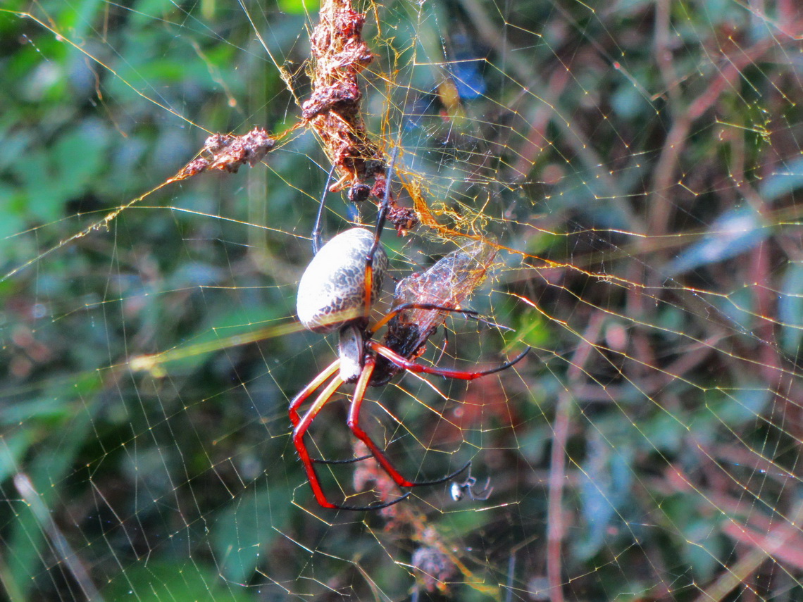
lens-to-pixel (182, 55) distance: 12.5in
lens-to-leaf @ (723, 241) distance: 12.9in
lens-to-pixel (115, 102) distance: 13.4in
lens-to-pixel (673, 510) distance: 13.5in
lens-to-pixel (164, 52) distance: 12.7in
